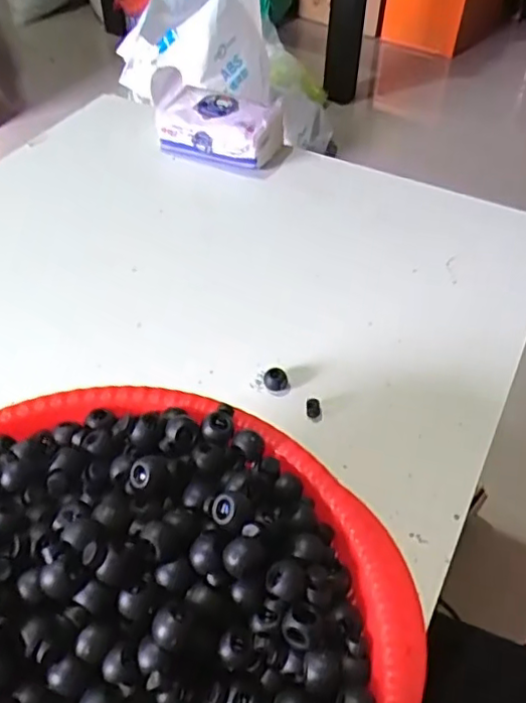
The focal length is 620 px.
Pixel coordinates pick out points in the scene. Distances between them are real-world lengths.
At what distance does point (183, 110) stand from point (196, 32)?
78.5 cm

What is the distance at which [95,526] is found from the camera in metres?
0.243

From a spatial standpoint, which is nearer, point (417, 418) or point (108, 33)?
point (417, 418)

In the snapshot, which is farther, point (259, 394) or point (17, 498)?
point (259, 394)

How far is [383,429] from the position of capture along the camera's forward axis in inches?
15.91

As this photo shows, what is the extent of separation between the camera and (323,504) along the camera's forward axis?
272 millimetres

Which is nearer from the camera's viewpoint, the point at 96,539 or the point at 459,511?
the point at 96,539

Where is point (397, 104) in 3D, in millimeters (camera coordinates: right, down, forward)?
(475, -870, 2185)

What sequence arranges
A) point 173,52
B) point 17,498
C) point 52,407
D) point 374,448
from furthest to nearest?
point 173,52, point 374,448, point 52,407, point 17,498

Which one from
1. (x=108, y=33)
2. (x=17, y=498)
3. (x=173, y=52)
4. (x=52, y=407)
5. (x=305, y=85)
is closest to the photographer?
(x=17, y=498)

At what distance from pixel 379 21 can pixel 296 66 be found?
881 millimetres

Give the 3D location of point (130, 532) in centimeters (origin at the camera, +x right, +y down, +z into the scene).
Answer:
(-5.3, 7.2, 24.7)

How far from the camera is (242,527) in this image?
0.251 m

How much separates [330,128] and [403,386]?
1.380 meters

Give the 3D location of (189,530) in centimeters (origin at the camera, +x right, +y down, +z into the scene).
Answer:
(-3.0, 7.2, 25.1)

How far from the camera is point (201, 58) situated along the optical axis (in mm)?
1272

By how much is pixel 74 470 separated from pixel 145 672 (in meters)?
0.088

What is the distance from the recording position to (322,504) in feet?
0.892

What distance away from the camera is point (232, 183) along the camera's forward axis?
0.611 m

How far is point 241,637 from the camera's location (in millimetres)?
245

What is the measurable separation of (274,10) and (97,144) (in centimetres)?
195.7

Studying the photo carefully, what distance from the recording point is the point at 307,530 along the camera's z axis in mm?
259

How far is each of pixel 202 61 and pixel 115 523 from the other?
1.224 metres
